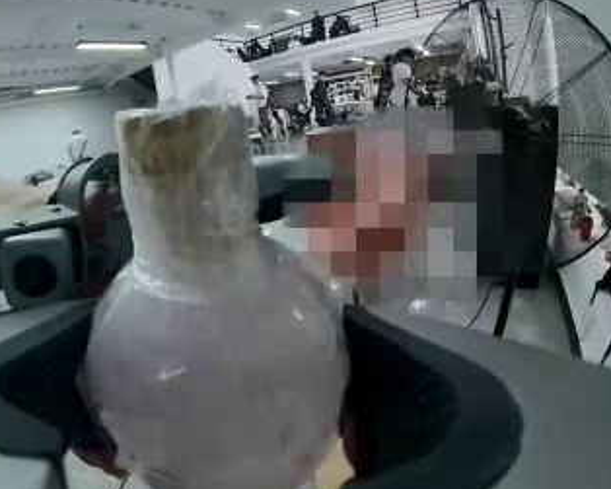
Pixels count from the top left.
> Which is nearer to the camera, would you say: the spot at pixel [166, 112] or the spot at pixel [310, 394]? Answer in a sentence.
Of the spot at pixel [166, 112] and the spot at pixel [310, 394], the one in front from the camera's view is the spot at pixel [166, 112].
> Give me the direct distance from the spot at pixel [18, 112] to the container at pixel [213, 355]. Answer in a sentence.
The distance of the spot at pixel [18, 112] from the container at pixel [213, 355] is about 7751mm.
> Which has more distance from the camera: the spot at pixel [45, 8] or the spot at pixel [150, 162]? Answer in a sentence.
Of the two, the spot at pixel [150, 162] and the spot at pixel [45, 8], the farther is the spot at pixel [45, 8].
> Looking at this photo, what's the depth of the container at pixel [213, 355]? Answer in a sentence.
In camera coordinates, the container at pixel [213, 355] has a depth of 63mm.
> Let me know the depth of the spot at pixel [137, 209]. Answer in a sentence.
The camera is separated from the spot at pixel [137, 209] by 58mm.
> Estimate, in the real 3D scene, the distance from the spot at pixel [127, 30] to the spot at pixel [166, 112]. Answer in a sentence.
distance from the spot at pixel [127, 30] to the spot at pixel [166, 112] is roughly 5224mm
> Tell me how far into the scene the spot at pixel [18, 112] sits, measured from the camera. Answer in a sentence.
Seen from the camera, the spot at pixel [18, 112] lies at a depth of 3998mm.
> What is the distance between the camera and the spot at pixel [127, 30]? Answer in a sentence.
The spot at pixel [127, 30] sits 3192mm from the camera.
